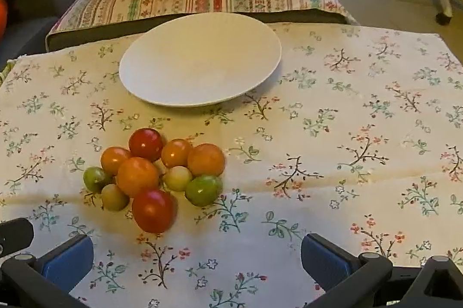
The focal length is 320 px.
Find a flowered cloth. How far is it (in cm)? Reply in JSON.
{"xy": [371, 142], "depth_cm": 31.7}
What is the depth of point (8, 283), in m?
0.072
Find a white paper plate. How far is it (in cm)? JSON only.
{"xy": [203, 58], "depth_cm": 44.0}
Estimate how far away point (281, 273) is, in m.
0.252
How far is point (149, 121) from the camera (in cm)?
38.6
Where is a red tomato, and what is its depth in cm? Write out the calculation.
Pixel: (155, 206)
Opposite edges: (132, 207), (175, 214)
Size in the image = √((175 − 132)² + (214 − 207)²) = 44 px
Actual size ≈ 4.2 cm
Depth = focal length × actual size / size in the image = 320 × 4.2 / 44 = 30.5 cm
